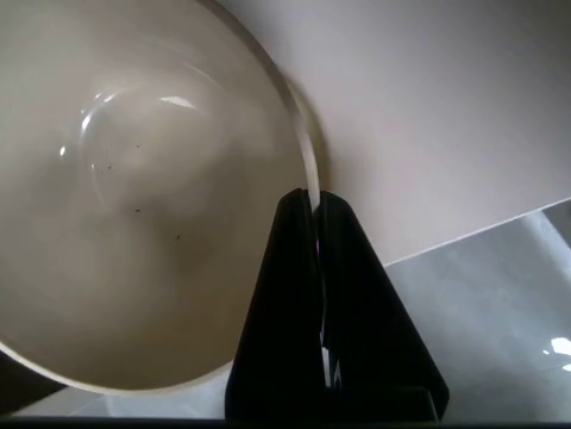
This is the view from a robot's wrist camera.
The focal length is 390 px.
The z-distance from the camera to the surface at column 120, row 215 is 205 millimeters.
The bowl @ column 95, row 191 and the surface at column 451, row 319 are 534 millimeters apart.
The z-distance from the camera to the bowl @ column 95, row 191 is 207 millimeters.
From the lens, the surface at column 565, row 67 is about 178 millimeters away.
